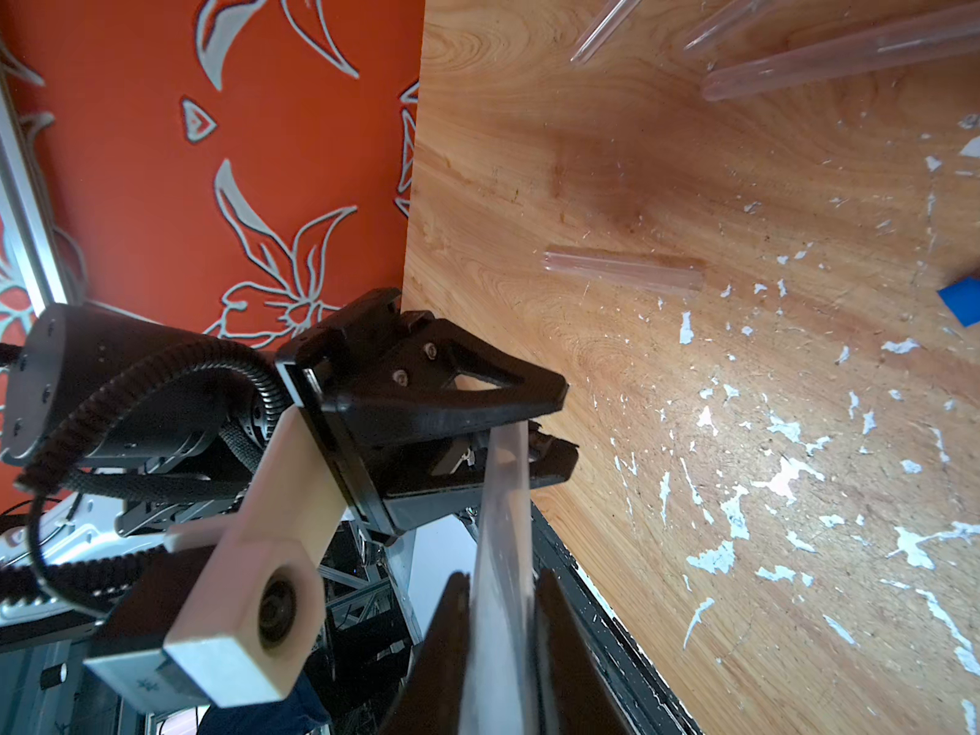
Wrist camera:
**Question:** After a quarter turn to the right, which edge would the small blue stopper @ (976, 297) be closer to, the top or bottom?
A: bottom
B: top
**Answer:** A

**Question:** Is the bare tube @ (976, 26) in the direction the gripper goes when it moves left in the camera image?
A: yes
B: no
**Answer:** B

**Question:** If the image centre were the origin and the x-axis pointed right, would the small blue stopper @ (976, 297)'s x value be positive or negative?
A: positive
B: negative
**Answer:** A

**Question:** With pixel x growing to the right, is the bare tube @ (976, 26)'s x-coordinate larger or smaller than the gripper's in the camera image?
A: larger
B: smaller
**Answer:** A

